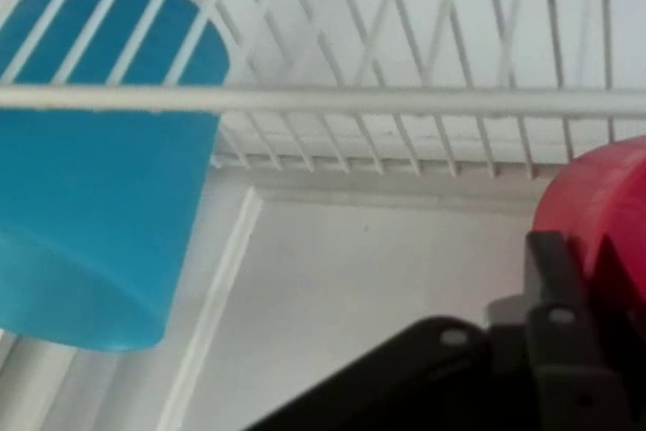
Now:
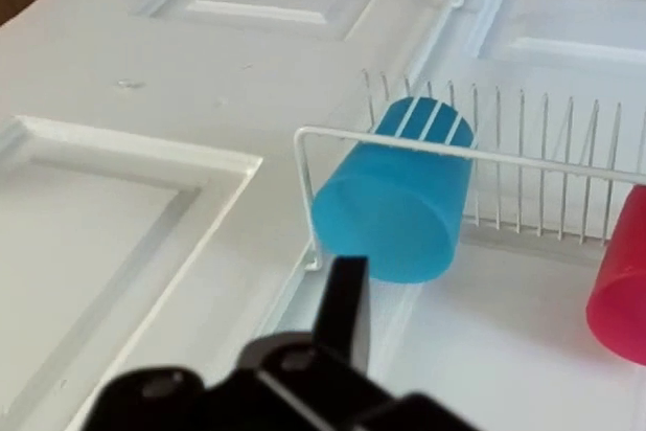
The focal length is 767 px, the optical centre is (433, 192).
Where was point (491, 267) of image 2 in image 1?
[346, 242]
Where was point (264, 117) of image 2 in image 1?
hidden
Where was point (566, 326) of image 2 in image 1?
hidden
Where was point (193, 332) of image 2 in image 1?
out of view
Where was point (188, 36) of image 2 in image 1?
out of view
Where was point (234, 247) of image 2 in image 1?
out of view
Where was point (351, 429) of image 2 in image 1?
on the gripper
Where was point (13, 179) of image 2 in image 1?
out of view
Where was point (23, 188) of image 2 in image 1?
out of view
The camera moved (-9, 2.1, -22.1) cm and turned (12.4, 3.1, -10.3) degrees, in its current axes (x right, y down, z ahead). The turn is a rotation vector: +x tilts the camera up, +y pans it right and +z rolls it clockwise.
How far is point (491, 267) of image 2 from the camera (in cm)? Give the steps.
In image 1: (346, 242)
Lens distortion: small
Corrected for the turn = (346, 242) rotated by (-12.4, -3.1, 10.3) degrees = (276, 393)
Parallax in x = 276 - 491 = -215 px
Pixels from centre = 276 - 433 = -157 px
Depth = (focal length * move right - pixels from centre * move ahead) / parallax = (767 * (-9) - (-157) * (-22.1)) / (-215) = (-6903 - 3469.7) / (-215) = -10372.7 / (-215) = 48.2 cm
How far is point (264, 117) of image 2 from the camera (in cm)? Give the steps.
In image 1: hidden, so can't triangulate
Depth ~ 60.4 cm
